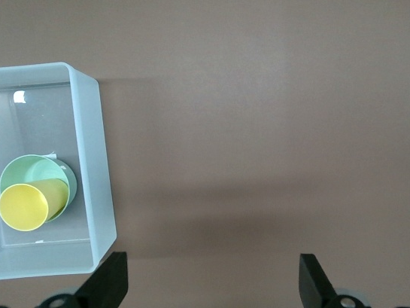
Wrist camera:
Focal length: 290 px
how far left or right do the fingers have to go to be in line with the cup at pixel <24, 206>
[centimetres] No need to be exact. -> left 31 cm
In gripper-forward terms, how far away is the cup at pixel <24, 206> from the tips (centimetres)? No need to be exact. -> around 27 cm
